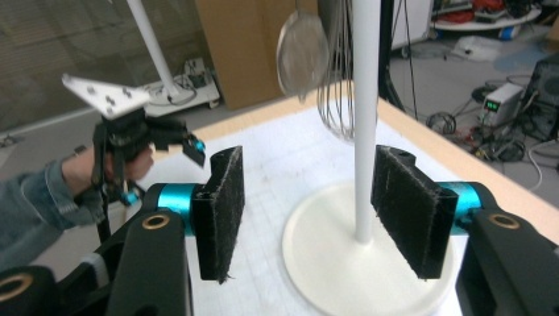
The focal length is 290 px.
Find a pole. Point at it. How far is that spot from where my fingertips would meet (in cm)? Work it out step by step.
Where the fingertips would meet: pixel (302, 179), depth ~ 11.2 cm
Pole: pixel (365, 119), depth ~ 25.0 cm
Ahead = object depth - fingertip depth = 25.0 - 11.2 = 13.8 cm
Right of the fingertips ~ 6.7 cm
Down from the fingertips ~ -4.2 cm
Straight-line distance = sqrt(ahead**2 + right**2 + down**2) = sqrt(13.8**2 + 6.7**2 + (-4.2)**2) = 15.9 cm
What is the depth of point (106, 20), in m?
2.115
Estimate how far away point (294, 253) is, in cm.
36.2
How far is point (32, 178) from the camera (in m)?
0.395
